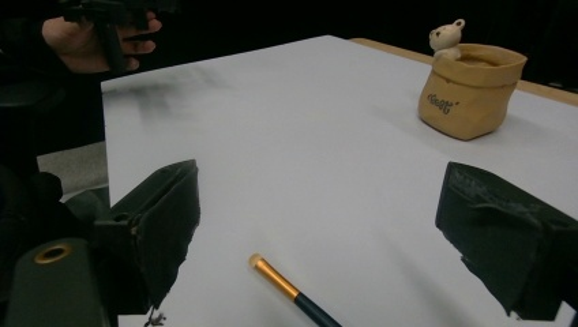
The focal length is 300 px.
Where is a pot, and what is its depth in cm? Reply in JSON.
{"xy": [470, 87], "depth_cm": 27.5}
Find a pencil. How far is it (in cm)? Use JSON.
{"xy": [289, 289], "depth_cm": 17.5}
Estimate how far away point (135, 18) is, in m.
0.404
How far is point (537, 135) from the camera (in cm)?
30.3
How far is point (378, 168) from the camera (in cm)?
27.8
